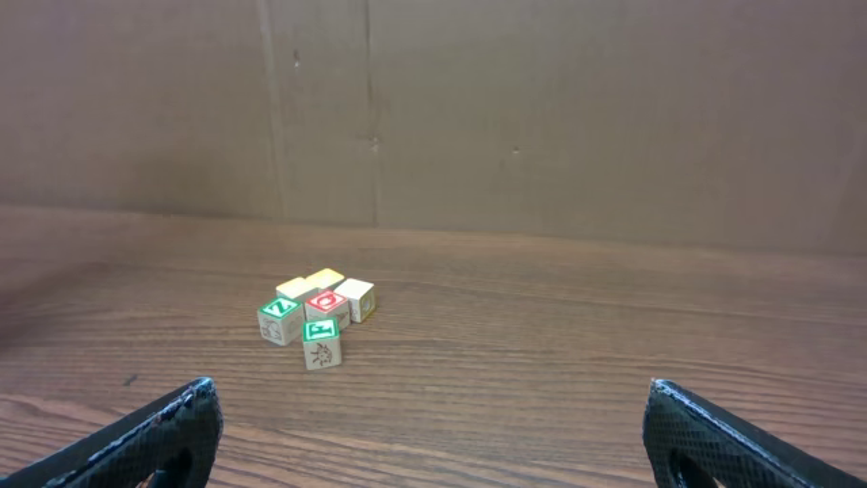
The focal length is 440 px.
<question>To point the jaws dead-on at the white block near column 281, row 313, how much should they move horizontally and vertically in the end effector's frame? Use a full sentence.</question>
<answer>Move the gripper 136 millimetres to the left and 152 millimetres down.</answer>
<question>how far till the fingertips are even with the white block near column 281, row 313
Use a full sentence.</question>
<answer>Counting only the direction the gripper points, the white block near column 281, row 313 is ahead of the jaw tips by 260 millimetres.</answer>
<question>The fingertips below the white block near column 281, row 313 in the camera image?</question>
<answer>Yes.</answer>
